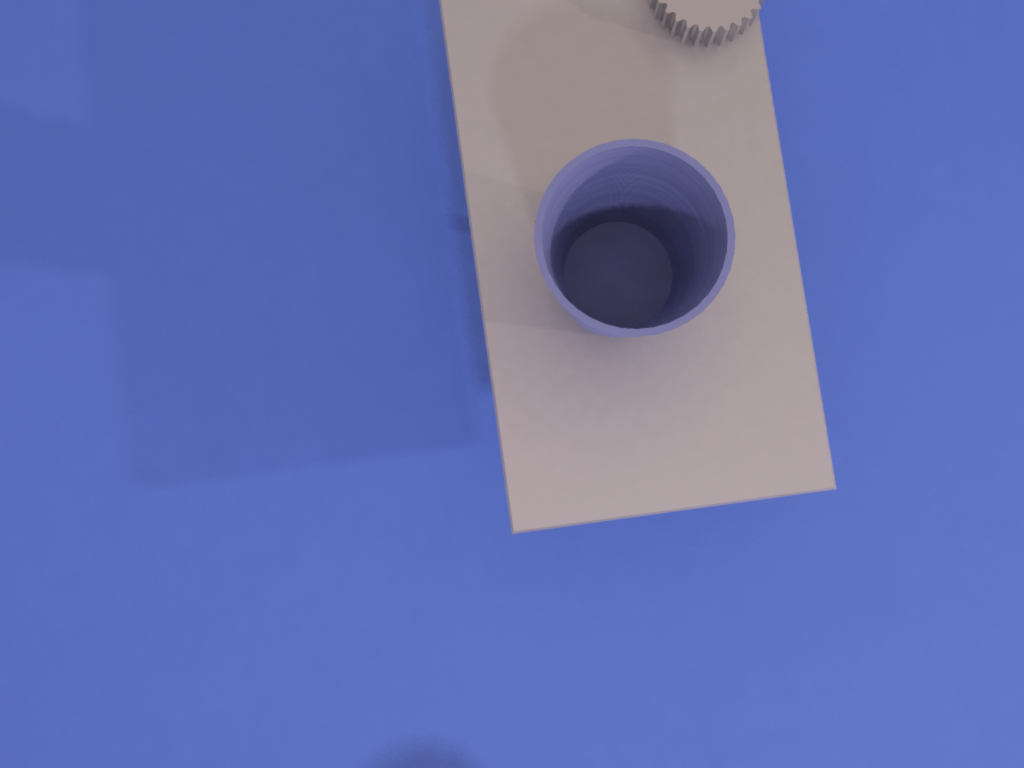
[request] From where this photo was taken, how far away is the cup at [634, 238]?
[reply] roughly 58.9 centimetres
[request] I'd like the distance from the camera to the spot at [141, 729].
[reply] roughly 65.6 centimetres
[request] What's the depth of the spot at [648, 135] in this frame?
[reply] roughly 59.9 centimetres
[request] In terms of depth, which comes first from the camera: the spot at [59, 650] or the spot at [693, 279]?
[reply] the spot at [693, 279]
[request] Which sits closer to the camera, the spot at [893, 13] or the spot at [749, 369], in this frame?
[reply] the spot at [749, 369]
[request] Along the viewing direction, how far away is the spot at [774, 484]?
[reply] roughly 58.2 centimetres
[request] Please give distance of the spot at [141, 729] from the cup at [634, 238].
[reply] roughly 34.2 centimetres
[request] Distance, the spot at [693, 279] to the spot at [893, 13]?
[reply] roughly 24.6 centimetres
